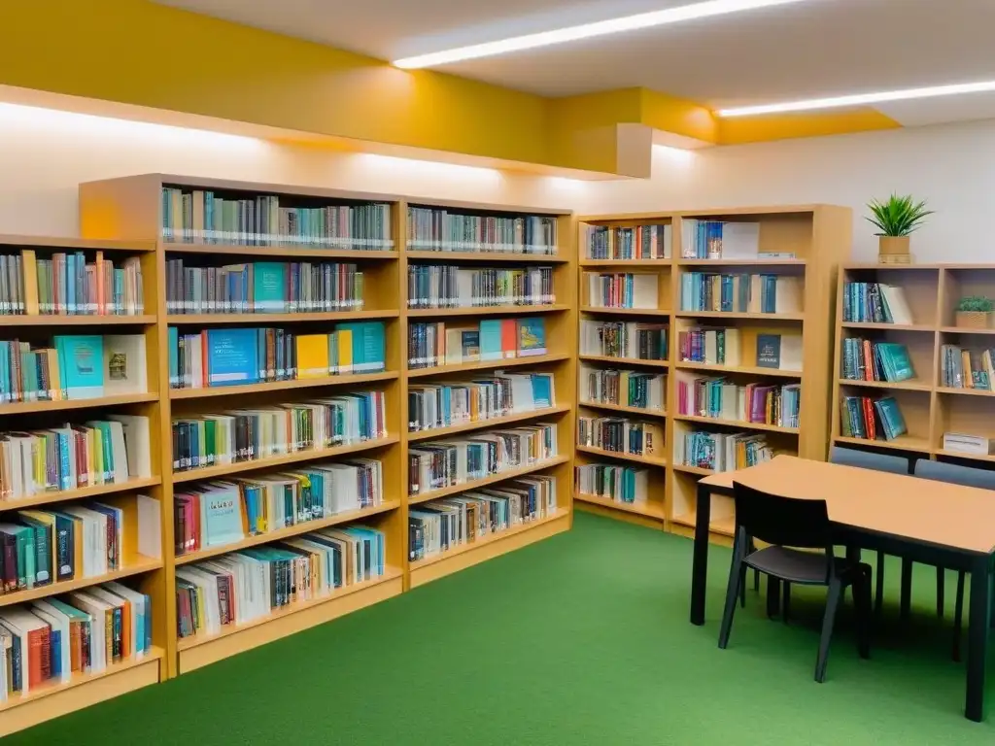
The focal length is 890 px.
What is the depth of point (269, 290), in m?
4.406
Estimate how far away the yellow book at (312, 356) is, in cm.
464.1
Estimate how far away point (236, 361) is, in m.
4.273
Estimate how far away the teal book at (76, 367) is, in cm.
376.8
